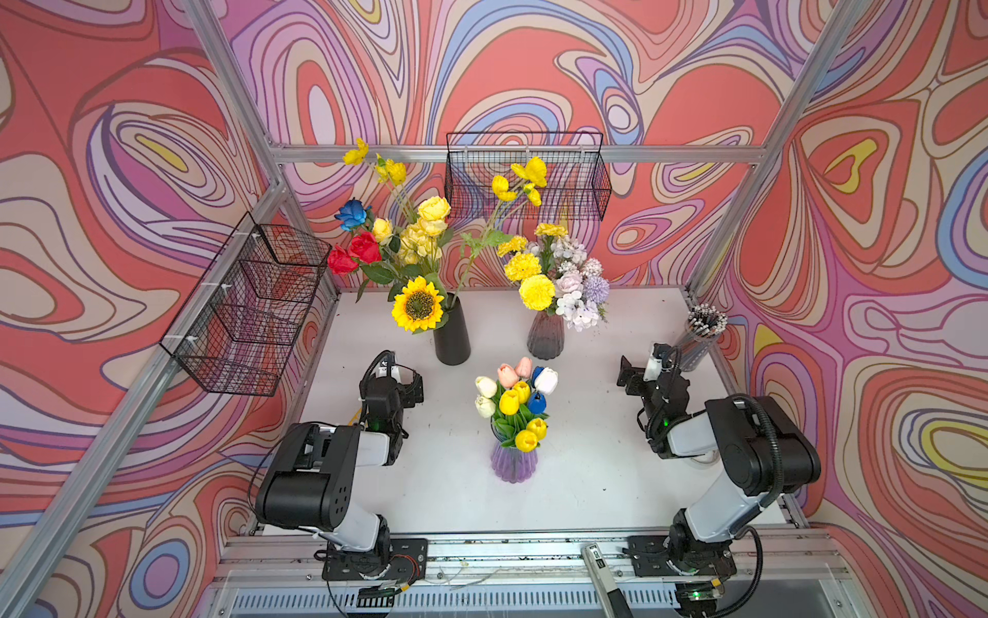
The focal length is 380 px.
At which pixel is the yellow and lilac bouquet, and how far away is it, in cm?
(551, 269), 91.9 cm
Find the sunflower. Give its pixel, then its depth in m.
(419, 306), 0.669 m
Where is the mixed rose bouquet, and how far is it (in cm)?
(409, 239), 76.4 cm
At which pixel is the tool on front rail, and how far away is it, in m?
(596, 566), 0.708 m
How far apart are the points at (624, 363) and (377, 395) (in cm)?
55.9
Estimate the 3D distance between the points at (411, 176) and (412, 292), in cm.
46.1
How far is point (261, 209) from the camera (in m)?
0.870
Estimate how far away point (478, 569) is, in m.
0.741
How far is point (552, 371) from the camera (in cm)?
66.5
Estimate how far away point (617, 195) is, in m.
1.028
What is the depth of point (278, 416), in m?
0.978
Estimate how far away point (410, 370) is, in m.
0.808
